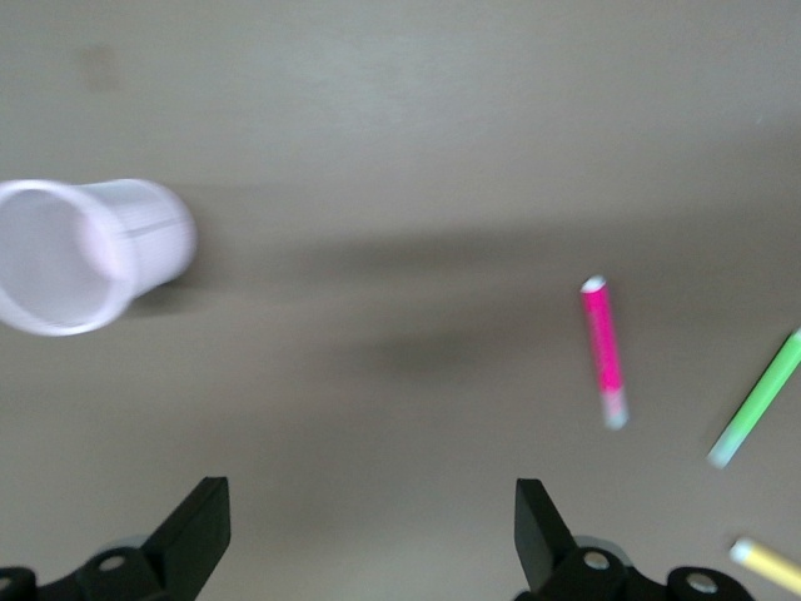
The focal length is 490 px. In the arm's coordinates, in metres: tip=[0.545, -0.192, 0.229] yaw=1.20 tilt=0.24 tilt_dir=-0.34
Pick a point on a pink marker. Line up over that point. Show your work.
Pink marker: at (593, 291)
Going straight down, the gripper lands at: (388, 292)
Gap right in the image ≈ 0.160 m
Gap up in the image ≈ 0.000 m
Image right, in the arm's axes = (cos(yaw), sin(yaw)) = (cos(1.20), sin(1.20)) = (0.362, 0.932)
Image up, in the arm's axes = (-sin(yaw), cos(yaw)) = (-0.932, 0.362)
Move = gap right × image right + gap up × image up = 0.160 × (0.362, 0.932) + 0.000 × (-0.932, 0.362) = (0.058, 0.149) m
Target = tip + move = (0.545, -0.192) + (0.058, 0.149) = (0.603, -0.043) m
Length of the move = √(0.058² + 0.149²) = 0.160 m
Lined up to begin with (within 0.02 m)? 0.160 ≥ 0.02, so no
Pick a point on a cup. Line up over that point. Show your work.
Cup: at (84, 249)
Going straight down, the gripper lands at: (388, 292)
Gap right in the image ≈ -0.211 m
Gap up in the image ≈ 0.044 m
Image right, in the arm's axes = (cos(yaw), sin(yaw)) = (cos(1.20), sin(1.20)) = (0.362, 0.932)
Image up, in the arm's axes = (-sin(yaw), cos(yaw)) = (-0.932, 0.362)
Move = gap right × image right + gap up × image up = -0.211 × (0.362, 0.932) + 0.044 × (-0.932, 0.362) = (-0.117, -0.181) m
Target = tip + move = (0.545, -0.192) + (-0.117, -0.181) = (0.428, -0.373) m
Length of the move = √((-0.117)² + (-0.181)²) = 0.216 m
Lined up to begin with (within 0.02 m)? 0.216 ≥ 0.02, so no
